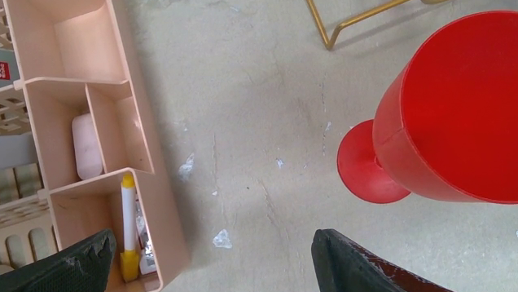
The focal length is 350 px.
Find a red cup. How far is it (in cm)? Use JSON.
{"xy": [470, 139], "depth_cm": 21.3}
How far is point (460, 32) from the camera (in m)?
0.154
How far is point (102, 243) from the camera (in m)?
0.134
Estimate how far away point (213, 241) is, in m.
0.313
